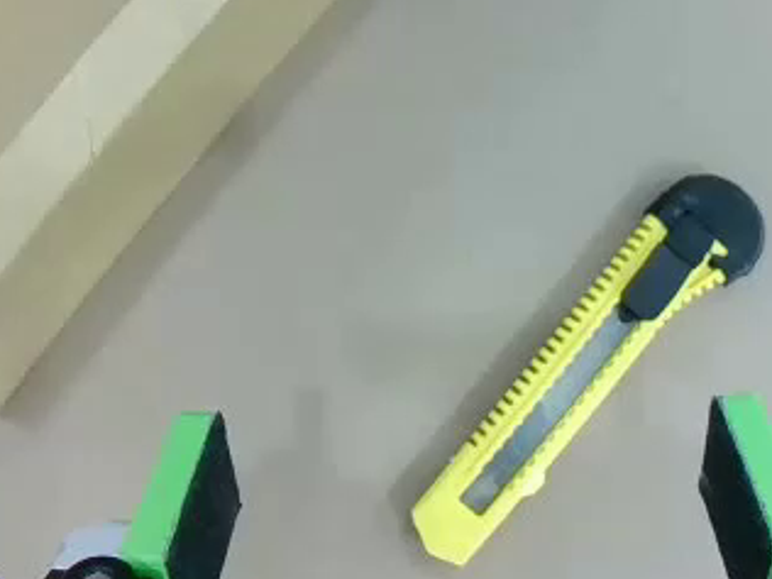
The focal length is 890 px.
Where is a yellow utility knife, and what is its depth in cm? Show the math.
Position in the image: (695, 243)
Opposite edges: (417, 530), (743, 192)
Span in the image = √((743 - 417)² + (530 - 192)²) = 470 px
Physical span ≈ 14.5 cm
Distance = focal length · physical span / span in the image = 890 · 14.5 / 470 = 27.5 cm
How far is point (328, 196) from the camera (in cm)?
26.4
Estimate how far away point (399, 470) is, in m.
0.254
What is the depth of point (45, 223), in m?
0.171
